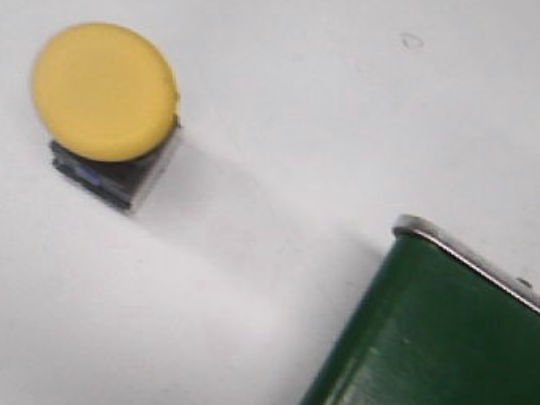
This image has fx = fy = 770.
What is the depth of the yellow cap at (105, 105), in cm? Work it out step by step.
Actual span ~ 3.8 cm
Edges: (105, 24), (105, 160)
Apparent span = 160 - 24 = 136 px
Depth = focal length * actual span / apparent span = 770 * 3.8 / 136 = 21.5 cm
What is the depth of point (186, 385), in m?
0.29
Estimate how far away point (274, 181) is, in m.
0.30
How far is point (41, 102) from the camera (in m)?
0.21
